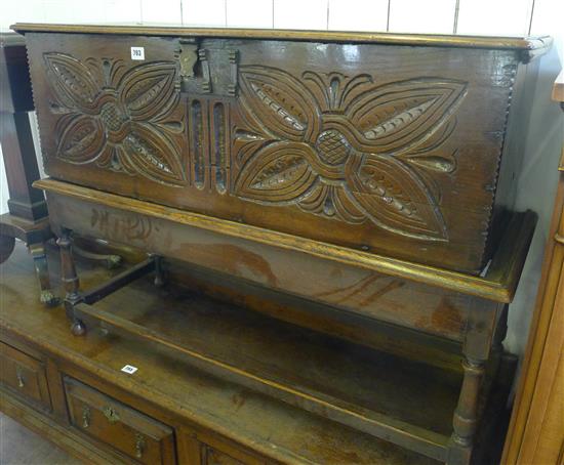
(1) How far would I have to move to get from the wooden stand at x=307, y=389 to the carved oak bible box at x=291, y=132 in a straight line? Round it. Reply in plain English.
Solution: Measured point to point, the wooden stand at x=307, y=389 and the carved oak bible box at x=291, y=132 are 44 centimetres apart.
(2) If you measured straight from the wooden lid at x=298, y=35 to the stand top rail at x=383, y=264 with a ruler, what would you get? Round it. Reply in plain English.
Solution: The direct distance between the wooden lid at x=298, y=35 and the stand top rail at x=383, y=264 works out to 34 centimetres.
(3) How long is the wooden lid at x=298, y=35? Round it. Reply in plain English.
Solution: The true length of the wooden lid at x=298, y=35, not its pixel size, is 71 centimetres.
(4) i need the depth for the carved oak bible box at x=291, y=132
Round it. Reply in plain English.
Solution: The estimated depth of the carved oak bible box at x=291, y=132 from the camera is 121 centimetres.
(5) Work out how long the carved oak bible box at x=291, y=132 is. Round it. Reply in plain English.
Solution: The span of the carved oak bible box at x=291, y=132 along its longest direction is 71 centimetres.
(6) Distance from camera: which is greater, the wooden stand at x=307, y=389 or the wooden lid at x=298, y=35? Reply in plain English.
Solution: In terms of distance to the camera, between the wooden stand at x=307, y=389 and the wooden lid at x=298, y=35 the larger belongs to the wooden stand.
